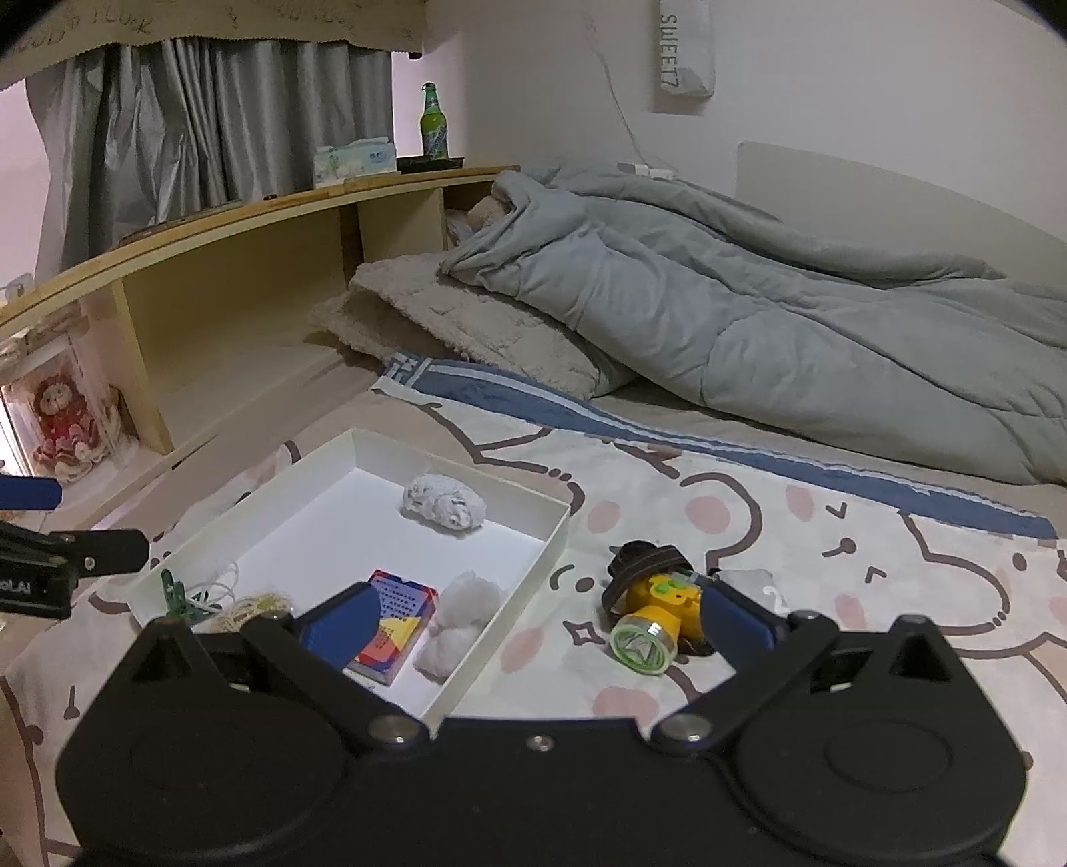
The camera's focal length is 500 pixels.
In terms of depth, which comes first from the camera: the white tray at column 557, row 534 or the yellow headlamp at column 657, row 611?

The yellow headlamp is nearer.

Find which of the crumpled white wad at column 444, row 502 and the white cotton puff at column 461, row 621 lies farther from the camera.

The crumpled white wad is further away.

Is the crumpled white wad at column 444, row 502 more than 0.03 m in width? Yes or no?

yes

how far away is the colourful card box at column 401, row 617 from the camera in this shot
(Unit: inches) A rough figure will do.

Estimated at 14 in.

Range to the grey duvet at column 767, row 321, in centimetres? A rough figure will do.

Around 65 cm.

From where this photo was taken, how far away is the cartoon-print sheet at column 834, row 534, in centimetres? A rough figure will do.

Close to 43 cm.

